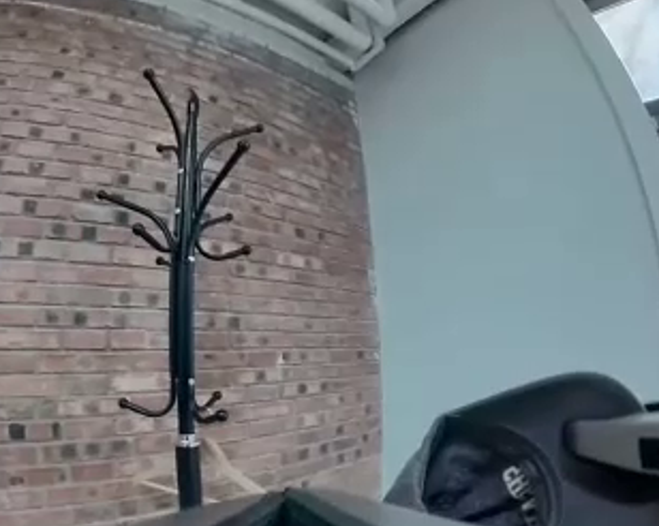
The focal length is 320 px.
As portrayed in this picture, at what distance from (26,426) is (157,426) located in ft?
1.161

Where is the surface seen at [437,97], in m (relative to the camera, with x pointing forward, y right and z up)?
(1.468, 0.506, 0.779)

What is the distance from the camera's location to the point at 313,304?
1.244 meters

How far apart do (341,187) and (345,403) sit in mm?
978

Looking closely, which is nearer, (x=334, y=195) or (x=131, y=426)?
(x=131, y=426)

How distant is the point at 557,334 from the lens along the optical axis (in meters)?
0.989

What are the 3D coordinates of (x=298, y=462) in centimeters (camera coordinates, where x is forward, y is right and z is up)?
(100.9, -9.8, -71.6)

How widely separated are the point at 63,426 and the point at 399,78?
2.018 m

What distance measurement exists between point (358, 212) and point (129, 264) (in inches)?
41.88

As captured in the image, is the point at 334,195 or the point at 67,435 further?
the point at 334,195

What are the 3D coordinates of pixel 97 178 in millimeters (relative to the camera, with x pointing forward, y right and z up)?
(819, -669, 280)

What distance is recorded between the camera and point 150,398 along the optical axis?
0.754 meters

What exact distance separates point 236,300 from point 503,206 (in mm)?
1042

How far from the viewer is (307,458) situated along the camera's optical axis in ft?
3.400

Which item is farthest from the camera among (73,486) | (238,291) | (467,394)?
(467,394)

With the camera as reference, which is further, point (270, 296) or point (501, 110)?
point (501, 110)

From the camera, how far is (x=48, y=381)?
0.590m

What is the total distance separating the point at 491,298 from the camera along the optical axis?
1.176 m

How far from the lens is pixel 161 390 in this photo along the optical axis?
781mm

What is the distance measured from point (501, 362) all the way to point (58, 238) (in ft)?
4.870

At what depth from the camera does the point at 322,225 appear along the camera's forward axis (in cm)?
138.9

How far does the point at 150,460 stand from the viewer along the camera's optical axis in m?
0.696

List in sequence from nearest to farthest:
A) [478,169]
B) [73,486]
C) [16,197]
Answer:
1. [73,486]
2. [16,197]
3. [478,169]
